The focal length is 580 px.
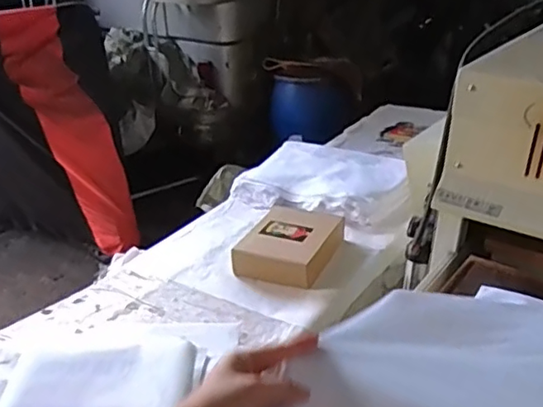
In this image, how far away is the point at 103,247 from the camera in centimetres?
278.1

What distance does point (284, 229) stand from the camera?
1487 millimetres

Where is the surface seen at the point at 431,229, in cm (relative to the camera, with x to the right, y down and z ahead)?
(32.6, 5.5, 117.3)

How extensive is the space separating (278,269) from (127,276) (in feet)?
1.327

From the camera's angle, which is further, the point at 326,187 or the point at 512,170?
the point at 326,187

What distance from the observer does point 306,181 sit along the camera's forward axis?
1815 mm

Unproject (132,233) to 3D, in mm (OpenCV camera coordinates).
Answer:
(-685, 151, 2888)

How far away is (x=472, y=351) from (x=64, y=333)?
860 millimetres

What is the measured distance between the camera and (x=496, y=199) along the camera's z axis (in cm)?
102.4

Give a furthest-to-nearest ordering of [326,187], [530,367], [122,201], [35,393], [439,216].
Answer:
[122,201] > [326,187] > [439,216] > [35,393] > [530,367]

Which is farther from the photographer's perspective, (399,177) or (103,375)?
(399,177)

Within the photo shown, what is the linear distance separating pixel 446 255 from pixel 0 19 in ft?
7.422

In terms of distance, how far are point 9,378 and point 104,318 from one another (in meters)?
0.313

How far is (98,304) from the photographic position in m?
1.366

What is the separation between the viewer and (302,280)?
1.364m

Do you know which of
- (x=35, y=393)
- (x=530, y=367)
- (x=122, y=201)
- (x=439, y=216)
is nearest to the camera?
(x=530, y=367)

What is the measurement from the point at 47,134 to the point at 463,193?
210.0 centimetres

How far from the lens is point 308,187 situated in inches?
70.06

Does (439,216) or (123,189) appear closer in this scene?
(439,216)

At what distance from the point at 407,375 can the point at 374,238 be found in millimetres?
1098

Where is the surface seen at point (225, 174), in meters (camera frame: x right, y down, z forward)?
(-0.190, -0.116, 2.418)

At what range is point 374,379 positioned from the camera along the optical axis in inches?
20.44

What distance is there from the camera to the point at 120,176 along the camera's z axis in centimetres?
278.9
